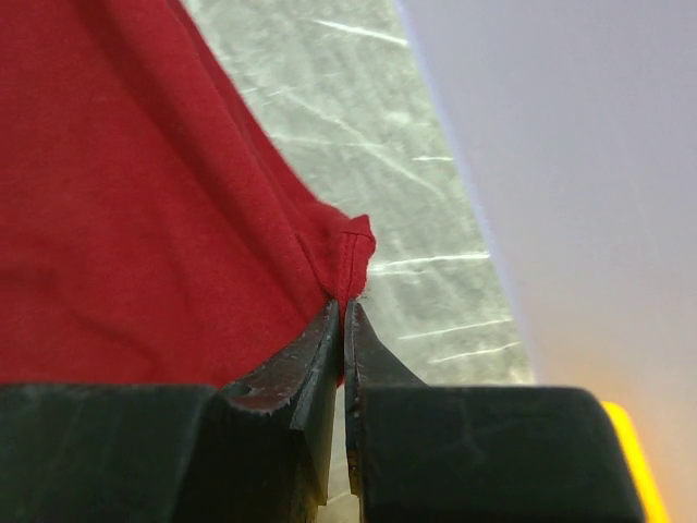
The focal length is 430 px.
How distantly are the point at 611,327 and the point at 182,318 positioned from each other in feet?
0.753

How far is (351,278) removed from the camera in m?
0.164

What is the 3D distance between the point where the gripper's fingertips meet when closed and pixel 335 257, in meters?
0.035

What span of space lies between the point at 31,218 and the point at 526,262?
264mm

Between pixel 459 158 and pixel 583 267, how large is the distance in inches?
4.06

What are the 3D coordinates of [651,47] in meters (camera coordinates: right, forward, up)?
(0.126, 0.181, 0.090)

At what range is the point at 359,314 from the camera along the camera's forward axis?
132mm

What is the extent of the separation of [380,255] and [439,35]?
145 millimetres

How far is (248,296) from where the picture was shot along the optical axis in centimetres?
19.9

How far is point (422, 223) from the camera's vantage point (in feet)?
0.870

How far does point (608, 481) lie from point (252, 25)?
0.257 metres

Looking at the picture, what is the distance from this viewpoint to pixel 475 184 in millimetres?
286

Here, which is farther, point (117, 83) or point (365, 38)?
point (365, 38)

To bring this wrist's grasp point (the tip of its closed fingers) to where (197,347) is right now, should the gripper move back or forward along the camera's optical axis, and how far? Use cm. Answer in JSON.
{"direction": "forward", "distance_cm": 4.5}

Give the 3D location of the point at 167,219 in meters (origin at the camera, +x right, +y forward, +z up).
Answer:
(-0.087, 0.195, 0.018)

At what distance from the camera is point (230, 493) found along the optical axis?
0.038m

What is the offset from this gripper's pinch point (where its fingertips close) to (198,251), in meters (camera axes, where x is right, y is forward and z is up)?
(-0.068, 0.048, 0.022)

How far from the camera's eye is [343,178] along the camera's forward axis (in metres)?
0.244

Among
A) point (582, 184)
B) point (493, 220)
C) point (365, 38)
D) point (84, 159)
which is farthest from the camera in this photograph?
point (493, 220)

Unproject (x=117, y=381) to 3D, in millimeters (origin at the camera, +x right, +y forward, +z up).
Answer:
(-103, 182, -52)

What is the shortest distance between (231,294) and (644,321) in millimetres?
213

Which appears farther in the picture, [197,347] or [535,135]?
[535,135]

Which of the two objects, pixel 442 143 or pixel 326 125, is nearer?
pixel 326 125

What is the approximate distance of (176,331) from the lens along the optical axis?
0.192 metres

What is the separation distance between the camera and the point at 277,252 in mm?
193

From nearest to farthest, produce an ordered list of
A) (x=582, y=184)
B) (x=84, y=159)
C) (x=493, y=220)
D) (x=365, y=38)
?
(x=84, y=159) → (x=582, y=184) → (x=365, y=38) → (x=493, y=220)

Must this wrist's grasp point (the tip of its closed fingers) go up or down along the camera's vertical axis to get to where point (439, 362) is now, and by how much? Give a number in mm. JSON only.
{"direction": "down", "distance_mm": 43}
